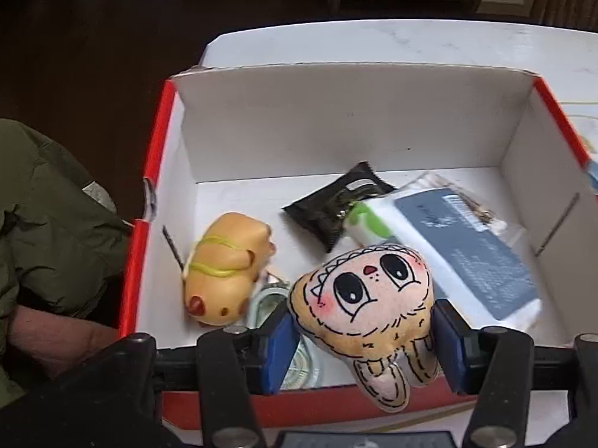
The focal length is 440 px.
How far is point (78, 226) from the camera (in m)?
0.462
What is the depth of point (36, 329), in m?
0.399
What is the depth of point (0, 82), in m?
1.504
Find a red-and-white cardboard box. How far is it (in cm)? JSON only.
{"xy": [249, 139], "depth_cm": 33.0}
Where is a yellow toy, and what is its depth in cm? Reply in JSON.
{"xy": [233, 253], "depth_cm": 26.5}
